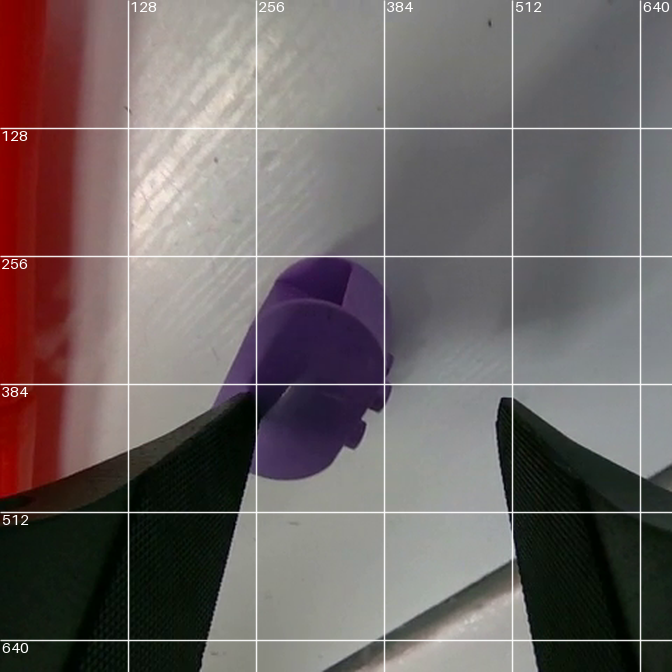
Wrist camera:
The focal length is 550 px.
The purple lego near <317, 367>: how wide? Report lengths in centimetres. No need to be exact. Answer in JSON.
{"value_cm": 4}

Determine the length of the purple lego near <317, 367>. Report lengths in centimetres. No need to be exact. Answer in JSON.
{"value_cm": 7}

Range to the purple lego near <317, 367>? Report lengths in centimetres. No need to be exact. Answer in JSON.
{"value_cm": 14}

